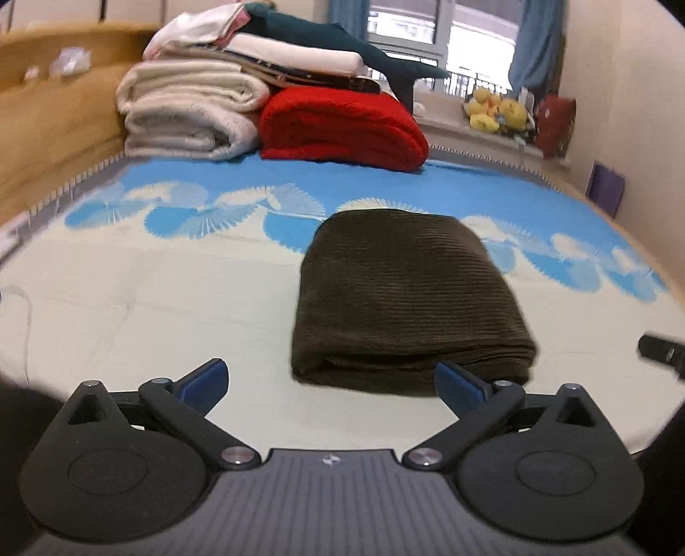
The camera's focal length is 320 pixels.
(1) Along the viewing direction, how far away is the red blanket at 343,128? Answer in a sentence.
Solution: It's about 96.3 cm away.
(2) depth of the bed sheet at 150,308
Tell me briefly.
Solution: Maybe 43.4 cm.
(3) How much greater is the camera distance to the spot at pixel 466,238 than to the spot at pixel 299,376? Answer in a sentence.
Solution: My estimate is 10.1 cm.
(4) I want to know how far the spot at pixel 305,143 is from the camera. Tell me briefly.
Solution: Depth: 101.7 cm.
(5) Which is further into the scene, the spot at pixel 230,392 or the spot at pixel 415,74? Answer in a sentence.
Solution: The spot at pixel 415,74 lies farther out.
